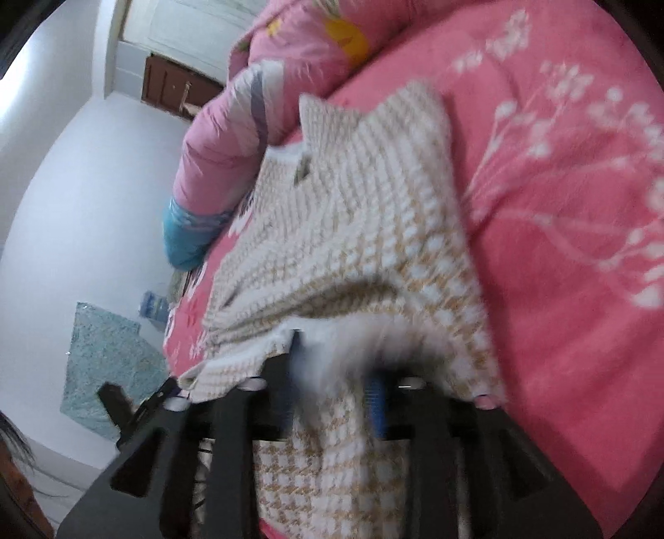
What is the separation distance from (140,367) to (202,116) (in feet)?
7.757

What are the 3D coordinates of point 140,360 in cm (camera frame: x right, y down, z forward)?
(-181.8, 82.1, 186.5)

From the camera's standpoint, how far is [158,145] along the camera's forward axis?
2090mm

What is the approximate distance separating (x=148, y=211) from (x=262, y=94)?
228.0cm

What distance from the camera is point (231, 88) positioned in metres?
0.476

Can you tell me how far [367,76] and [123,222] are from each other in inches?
100.37

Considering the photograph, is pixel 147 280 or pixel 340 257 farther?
pixel 147 280

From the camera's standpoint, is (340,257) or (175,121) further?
(175,121)

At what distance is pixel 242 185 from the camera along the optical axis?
0.722 metres

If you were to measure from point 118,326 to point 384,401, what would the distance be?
8.742 ft

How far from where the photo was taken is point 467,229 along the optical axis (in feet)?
0.400

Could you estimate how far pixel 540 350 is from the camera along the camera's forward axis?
81 mm

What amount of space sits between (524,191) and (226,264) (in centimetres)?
39.8

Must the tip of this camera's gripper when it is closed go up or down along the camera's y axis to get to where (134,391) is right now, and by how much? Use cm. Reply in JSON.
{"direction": "down", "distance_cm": 108.8}

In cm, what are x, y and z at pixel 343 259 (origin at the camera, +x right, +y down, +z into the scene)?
(0.9, -0.9, 15.2)

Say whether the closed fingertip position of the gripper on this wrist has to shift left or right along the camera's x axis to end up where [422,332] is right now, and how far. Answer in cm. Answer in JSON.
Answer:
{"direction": "right", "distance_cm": 3.6}

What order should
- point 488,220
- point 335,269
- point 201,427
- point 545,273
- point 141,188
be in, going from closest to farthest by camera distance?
point 201,427
point 545,273
point 488,220
point 335,269
point 141,188

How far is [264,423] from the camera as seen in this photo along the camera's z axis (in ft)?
0.214

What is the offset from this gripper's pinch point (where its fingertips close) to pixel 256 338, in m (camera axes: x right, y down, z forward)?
(-0.078, 0.031, 0.130)

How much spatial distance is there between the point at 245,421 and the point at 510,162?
0.545ft

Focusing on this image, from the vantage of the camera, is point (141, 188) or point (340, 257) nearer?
point (340, 257)

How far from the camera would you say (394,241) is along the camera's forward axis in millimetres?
126

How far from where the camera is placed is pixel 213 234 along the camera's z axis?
82.4 cm

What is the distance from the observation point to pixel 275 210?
30.7 centimetres

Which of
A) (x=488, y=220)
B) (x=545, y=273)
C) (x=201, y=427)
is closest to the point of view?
(x=201, y=427)

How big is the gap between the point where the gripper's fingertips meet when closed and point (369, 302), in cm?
3.5

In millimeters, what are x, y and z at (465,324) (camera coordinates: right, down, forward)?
(56, 20, 93)
